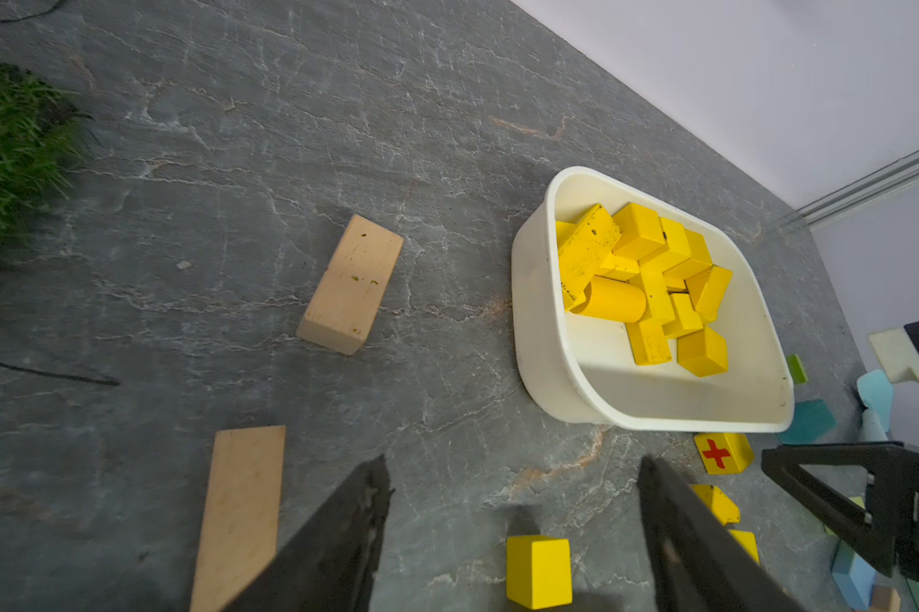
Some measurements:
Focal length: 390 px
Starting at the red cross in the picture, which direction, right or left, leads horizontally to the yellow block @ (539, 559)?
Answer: Left
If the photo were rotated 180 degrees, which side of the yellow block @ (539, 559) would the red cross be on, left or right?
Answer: Left
